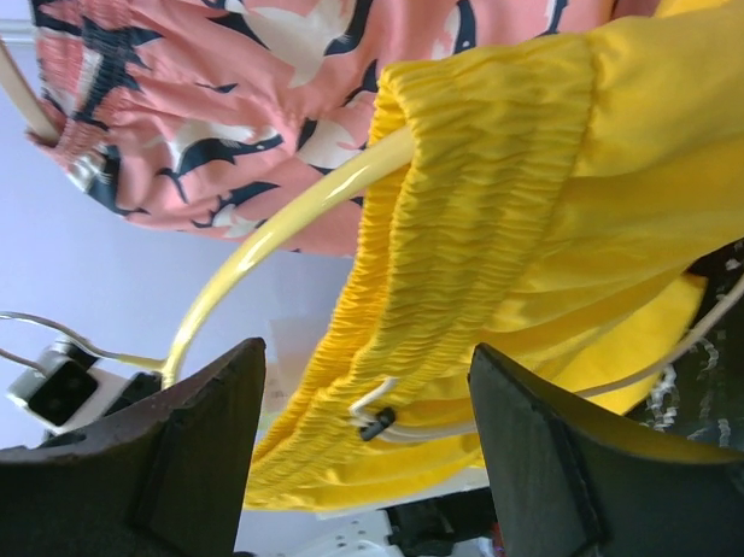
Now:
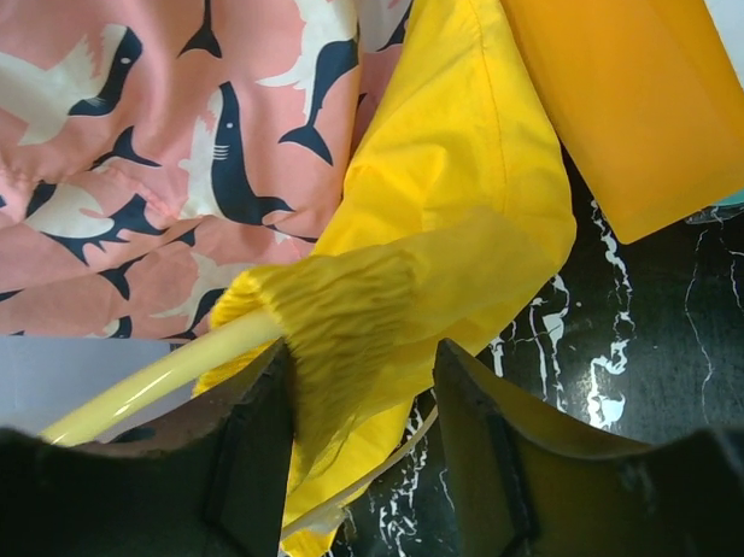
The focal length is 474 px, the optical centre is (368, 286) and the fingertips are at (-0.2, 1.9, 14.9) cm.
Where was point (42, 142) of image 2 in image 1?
[305, 83]
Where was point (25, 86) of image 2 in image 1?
[291, 34]
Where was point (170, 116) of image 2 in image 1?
[409, 43]
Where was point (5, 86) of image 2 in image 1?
[277, 37]
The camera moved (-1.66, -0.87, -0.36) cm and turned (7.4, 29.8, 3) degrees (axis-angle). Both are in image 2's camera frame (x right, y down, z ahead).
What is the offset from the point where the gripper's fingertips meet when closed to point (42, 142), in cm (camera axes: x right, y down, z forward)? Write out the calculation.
Match in image 1: (305, 83)
Lens distortion: small, but the parallax is too slight for a reliable depth
Depth ≈ 28.3 cm
Right of the camera ≈ -19.8 cm
Down from the camera ≈ -8.7 cm
From the fingertips = (right, down, depth) − fingertips = (-19.8, -8.7, 28.3) − (-0.2, 1.9, 14.9) = (-19.6, -10.6, 13.4) cm
Is that point where the fingertips would close? no
